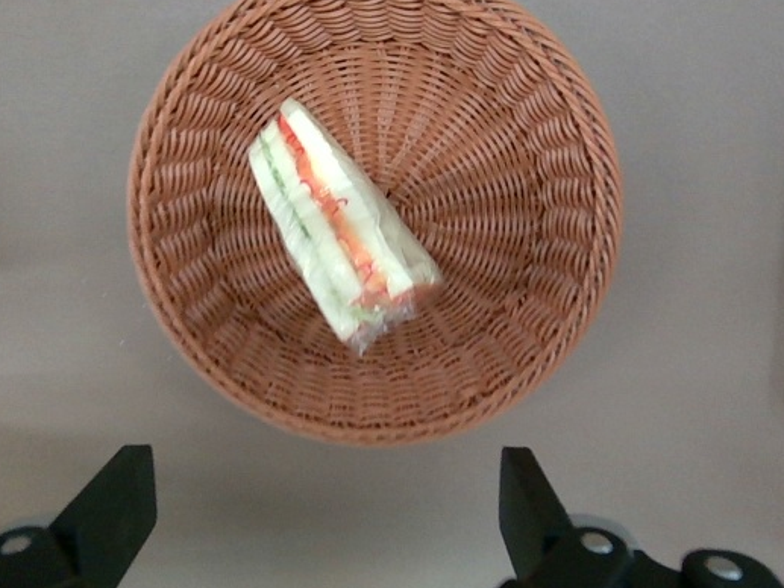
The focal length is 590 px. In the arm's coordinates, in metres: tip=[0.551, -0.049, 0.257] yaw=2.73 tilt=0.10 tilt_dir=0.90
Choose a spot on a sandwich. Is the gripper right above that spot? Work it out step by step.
Sandwich: pixel (338, 228)
Spot straight below the gripper: (355, 309)
Gap right in the image ≈ -0.009 m
Gap up in the image ≈ 0.034 m
Image right, in the arm's axes = (cos(yaw), sin(yaw)) = (cos(2.73), sin(2.73)) = (-0.916, 0.400)
Image up, in the arm's axes = (-sin(yaw), cos(yaw)) = (-0.400, -0.916)
Move = gap right * image right + gap up * image up = -0.009 * (-0.916, 0.400) + 0.034 * (-0.400, -0.916) = (-0.005, -0.035) m
Goal = tip + move = (0.551, -0.049) + (-0.005, -0.035) = (0.546, -0.084) m
Length of the move = sqrt((-0.005)^2 + (-0.035)^2) = 0.035 m
Lined up (within 0.02 m)? 0.035 >= 0.02, so no
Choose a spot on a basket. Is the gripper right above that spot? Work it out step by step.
Basket: pixel (523, 138)
Spot straight below the gripper: (355, 309)
Gap right in the image ≈ 0.103 m
Gap up in the image ≈ 0.074 m
Image right, in the arm's axes = (cos(yaw), sin(yaw)) = (cos(2.73), sin(2.73)) = (-0.916, 0.400)
Image up, in the arm's axes = (-sin(yaw), cos(yaw)) = (-0.400, -0.916)
Move = gap right * image right + gap up * image up = 0.103 * (-0.916, 0.400) + 0.074 * (-0.400, -0.916) = (-0.124, -0.027) m
Goal = tip + move = (0.551, -0.049) + (-0.124, -0.027) = (0.427, -0.076) m
Length of the move = sqrt((-0.124)^2 + (-0.027)^2) = 0.127 m
Lined up (within 0.02 m)? 0.127 >= 0.02, so no
